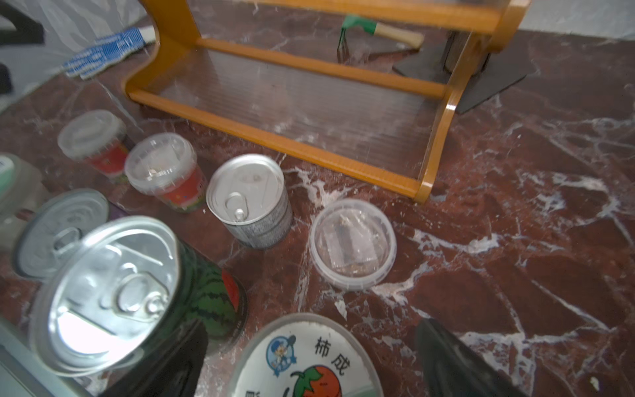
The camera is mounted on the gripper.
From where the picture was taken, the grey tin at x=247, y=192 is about 8.5 inches away.
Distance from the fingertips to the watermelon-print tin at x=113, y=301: 4.2 inches.
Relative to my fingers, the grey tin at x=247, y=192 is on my left.
